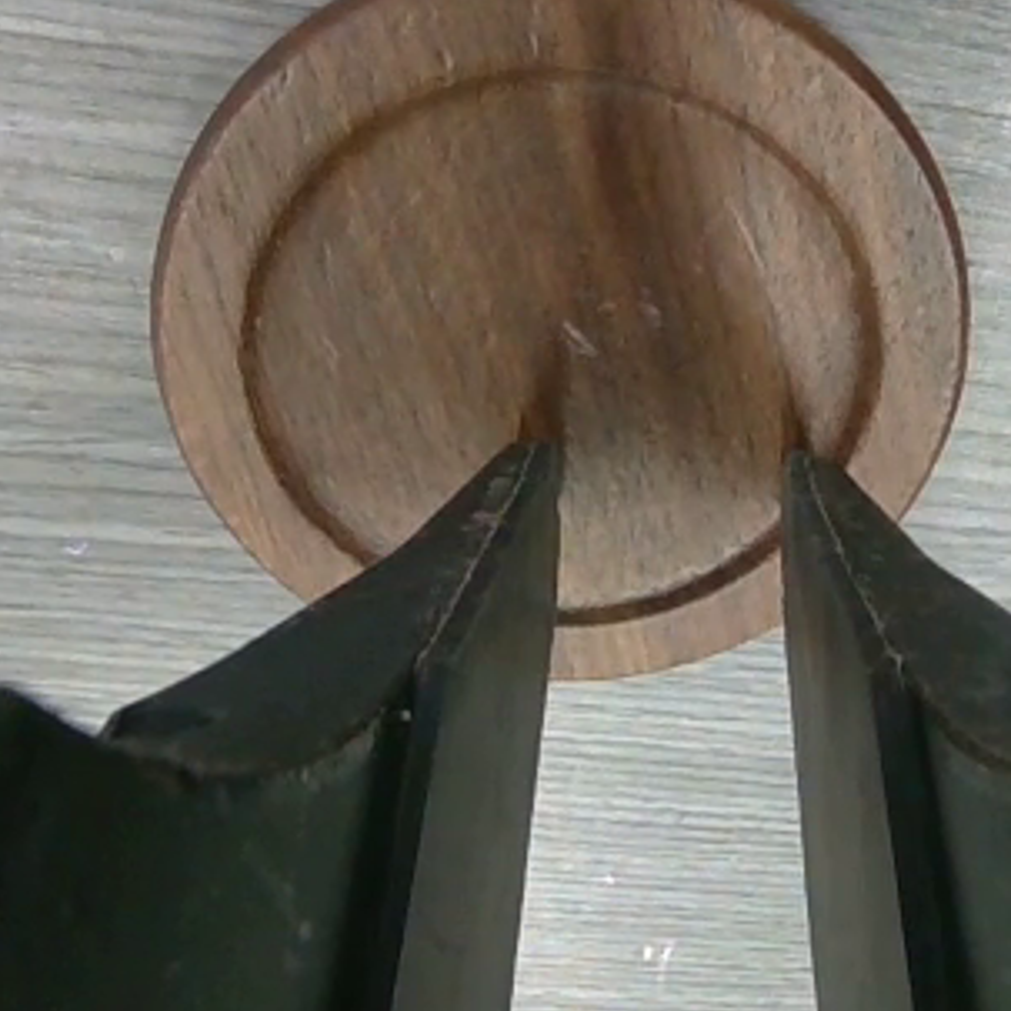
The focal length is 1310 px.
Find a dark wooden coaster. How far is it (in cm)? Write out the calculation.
Location: (565, 235)
Endpoints: (181, 176), (953, 423)
Span in pixels = √((953 − 181)² + (423 − 176)²) = 811 px
Real span ≈ 8.8 cm
Distance = focal length × real span / span in pixels = 1310 × 8.8 / 811 = 14.2 cm
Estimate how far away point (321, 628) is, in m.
0.091
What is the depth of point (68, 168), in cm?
13.7
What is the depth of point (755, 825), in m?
0.187
